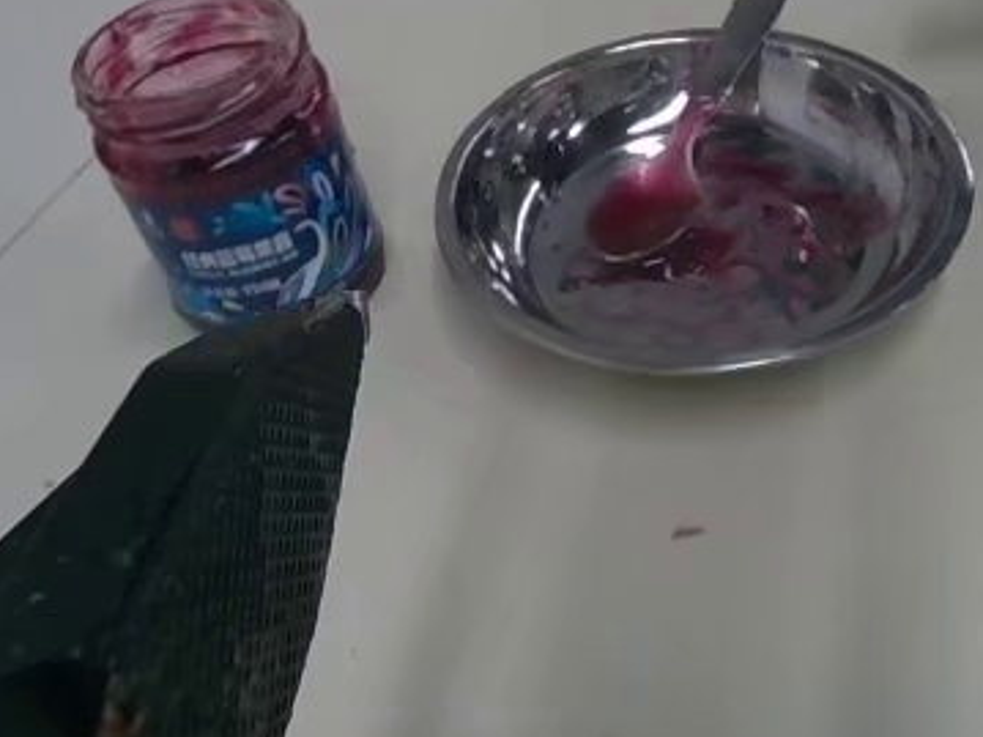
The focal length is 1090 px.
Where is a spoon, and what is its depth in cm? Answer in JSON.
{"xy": [639, 212], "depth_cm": 29.9}
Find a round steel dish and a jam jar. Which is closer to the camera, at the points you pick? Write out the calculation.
Round steel dish: at (773, 286), depth ≈ 27.6 cm
Jam jar: at (206, 102), depth ≈ 23.6 cm
Comparison: 23.6 < 27.6
Closer to the camera: jam jar
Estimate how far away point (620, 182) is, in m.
0.306
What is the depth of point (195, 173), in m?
0.240
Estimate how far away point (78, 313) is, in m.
0.296
